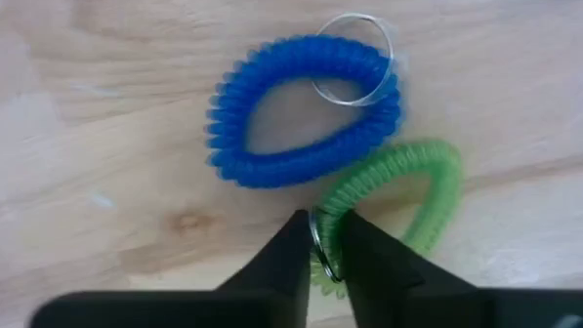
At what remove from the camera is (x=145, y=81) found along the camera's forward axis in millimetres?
90

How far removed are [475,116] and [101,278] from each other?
0.136 meters

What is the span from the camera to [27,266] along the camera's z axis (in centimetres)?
11.2

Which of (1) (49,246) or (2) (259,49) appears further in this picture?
(1) (49,246)

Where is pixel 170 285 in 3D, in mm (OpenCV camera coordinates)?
(-44, 44, 113)

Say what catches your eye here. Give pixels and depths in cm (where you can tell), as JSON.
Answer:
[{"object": "green spring keychain", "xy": [406, 187], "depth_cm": 9.8}, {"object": "thin metal ring", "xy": [317, 243]}]

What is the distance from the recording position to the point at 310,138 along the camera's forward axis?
0.094 metres

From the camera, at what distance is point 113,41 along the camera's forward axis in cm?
8.7

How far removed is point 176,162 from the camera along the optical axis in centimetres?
9.8

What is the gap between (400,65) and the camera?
8.6cm

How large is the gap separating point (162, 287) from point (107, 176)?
4.5cm

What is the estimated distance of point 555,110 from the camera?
3.51 inches

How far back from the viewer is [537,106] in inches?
3.51

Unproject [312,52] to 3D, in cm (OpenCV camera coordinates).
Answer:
(0.5, -2.9, 8.1)

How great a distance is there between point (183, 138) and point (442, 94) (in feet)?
0.251

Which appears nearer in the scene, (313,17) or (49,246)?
(313,17)

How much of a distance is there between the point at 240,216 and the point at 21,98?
7.3cm
